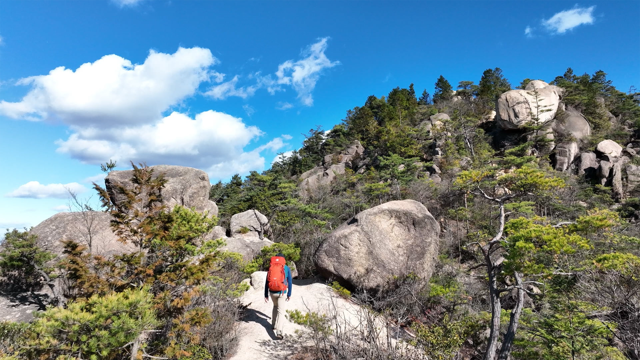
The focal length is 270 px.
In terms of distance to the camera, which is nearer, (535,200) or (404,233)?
(404,233)

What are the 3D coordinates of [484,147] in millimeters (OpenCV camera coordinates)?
(15811, -3138, 25891)

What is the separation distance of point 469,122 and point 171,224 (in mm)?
28978

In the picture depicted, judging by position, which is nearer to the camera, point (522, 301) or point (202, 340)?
point (202, 340)

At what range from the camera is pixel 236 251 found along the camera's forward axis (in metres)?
12.3

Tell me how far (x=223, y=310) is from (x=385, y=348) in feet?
11.9

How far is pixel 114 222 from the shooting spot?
4.85m

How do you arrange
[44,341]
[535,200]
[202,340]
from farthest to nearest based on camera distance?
1. [535,200]
2. [202,340]
3. [44,341]

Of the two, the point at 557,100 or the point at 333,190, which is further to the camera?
the point at 557,100

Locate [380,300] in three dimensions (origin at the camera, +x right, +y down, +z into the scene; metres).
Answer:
(1.97, 3.92, 8.78)

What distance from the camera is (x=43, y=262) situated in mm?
8945

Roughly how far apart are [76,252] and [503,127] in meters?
34.8

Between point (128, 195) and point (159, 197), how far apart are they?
668 mm

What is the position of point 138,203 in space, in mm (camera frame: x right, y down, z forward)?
(-3578, 459, 5320)

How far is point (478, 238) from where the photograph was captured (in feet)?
36.7

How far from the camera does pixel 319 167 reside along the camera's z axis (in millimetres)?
34938

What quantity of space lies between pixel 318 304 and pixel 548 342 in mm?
5764

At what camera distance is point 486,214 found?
1825cm

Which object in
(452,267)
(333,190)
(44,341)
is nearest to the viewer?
(44,341)

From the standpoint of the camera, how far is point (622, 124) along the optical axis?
32.0 metres

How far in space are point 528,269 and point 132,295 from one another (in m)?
6.98

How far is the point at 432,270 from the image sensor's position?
1021cm

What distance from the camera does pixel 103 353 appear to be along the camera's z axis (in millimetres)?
3211
